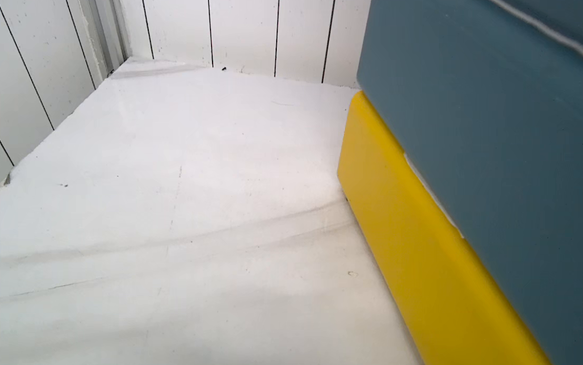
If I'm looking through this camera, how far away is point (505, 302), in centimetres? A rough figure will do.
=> approx. 13cm
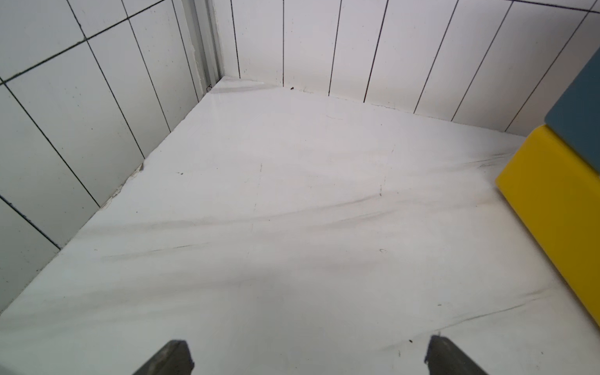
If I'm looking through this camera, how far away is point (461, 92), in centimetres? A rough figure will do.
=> approx. 37cm
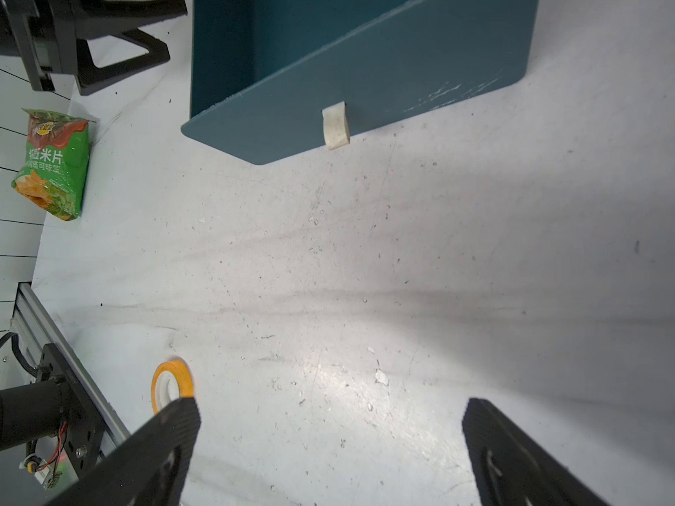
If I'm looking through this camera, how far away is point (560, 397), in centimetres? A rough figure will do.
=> approx. 13cm
